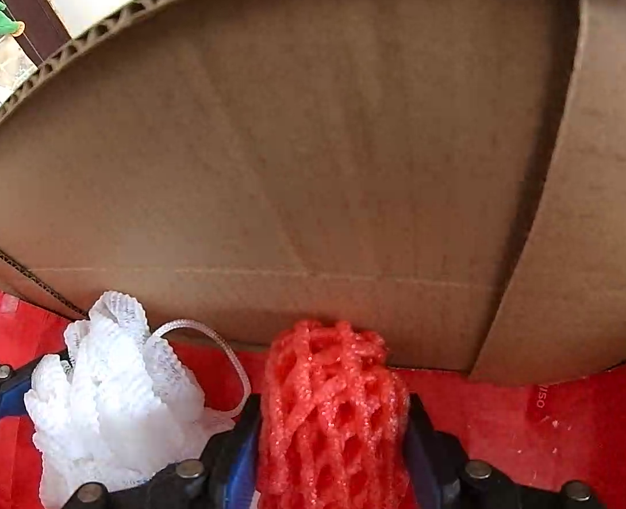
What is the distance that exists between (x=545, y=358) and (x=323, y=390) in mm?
76

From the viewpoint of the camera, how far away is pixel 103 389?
98 mm

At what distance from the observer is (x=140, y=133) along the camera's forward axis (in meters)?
0.056

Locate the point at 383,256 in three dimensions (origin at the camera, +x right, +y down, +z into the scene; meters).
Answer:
(0.015, 0.000, 0.074)

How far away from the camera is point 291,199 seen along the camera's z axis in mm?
65

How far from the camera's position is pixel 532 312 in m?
0.076

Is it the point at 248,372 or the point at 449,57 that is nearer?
the point at 449,57

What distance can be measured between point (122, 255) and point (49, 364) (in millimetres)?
59

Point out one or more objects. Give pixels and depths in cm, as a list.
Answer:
- cardboard box wall (331, 144): 5.2 cm

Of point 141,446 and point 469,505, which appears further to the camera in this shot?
point 141,446

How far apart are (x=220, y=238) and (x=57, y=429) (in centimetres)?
9.4

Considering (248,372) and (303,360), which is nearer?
(303,360)

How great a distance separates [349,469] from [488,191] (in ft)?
0.247

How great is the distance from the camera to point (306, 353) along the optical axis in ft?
0.312

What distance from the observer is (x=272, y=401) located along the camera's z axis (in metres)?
0.091

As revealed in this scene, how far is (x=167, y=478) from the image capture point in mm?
65

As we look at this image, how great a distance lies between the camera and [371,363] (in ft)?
0.325

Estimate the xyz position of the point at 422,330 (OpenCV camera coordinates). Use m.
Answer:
(0.033, 0.022, 0.100)
